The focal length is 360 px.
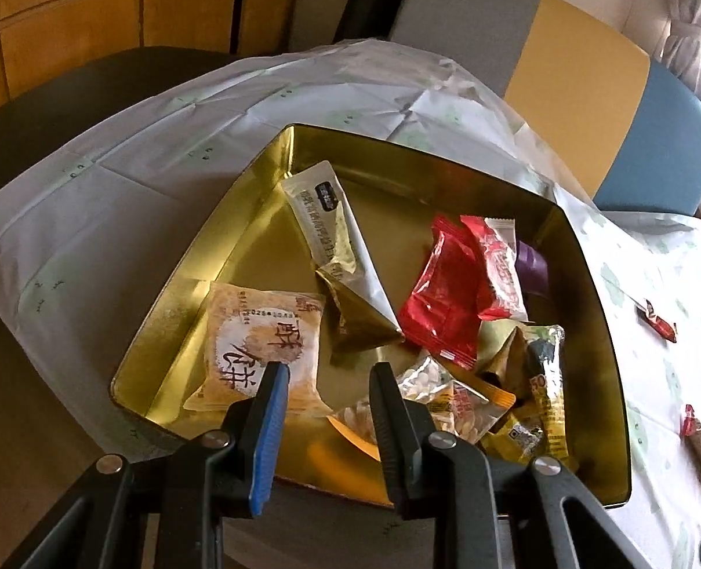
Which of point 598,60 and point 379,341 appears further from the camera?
point 598,60

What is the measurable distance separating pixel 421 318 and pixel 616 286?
0.299m

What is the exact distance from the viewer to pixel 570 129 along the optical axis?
793 mm

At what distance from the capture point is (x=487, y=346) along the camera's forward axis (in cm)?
24.0

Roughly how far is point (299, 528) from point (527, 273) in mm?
236

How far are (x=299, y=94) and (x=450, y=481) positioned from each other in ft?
1.564

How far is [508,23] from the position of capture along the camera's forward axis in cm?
71.3

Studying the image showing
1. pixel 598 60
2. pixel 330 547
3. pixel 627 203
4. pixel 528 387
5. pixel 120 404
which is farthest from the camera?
pixel 627 203

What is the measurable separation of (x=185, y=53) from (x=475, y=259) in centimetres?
68.4

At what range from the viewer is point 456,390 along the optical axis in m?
0.188

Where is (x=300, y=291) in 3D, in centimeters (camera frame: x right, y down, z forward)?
(-3.4, 0.5, 23.9)

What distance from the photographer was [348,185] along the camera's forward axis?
323mm

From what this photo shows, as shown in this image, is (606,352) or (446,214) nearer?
(606,352)

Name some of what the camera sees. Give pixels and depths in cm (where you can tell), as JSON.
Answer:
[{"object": "red pack", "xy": [443, 295], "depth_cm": 23.7}, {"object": "round-biscuit pack", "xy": [261, 347], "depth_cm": 17.9}, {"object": "small red candy", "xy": [658, 327]}, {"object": "gold tin", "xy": [197, 290], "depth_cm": 20.0}]

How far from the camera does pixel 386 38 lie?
893mm

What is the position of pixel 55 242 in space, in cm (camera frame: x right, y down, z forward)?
(-23.9, -3.3, 21.5)

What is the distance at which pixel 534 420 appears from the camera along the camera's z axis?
7.01 inches

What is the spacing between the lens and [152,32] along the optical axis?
2.077ft
